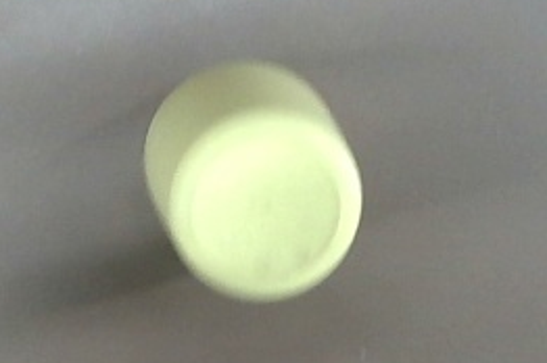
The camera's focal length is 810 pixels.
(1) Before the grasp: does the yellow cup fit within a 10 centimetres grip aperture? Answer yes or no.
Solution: yes
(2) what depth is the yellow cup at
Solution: about 22.5 centimetres
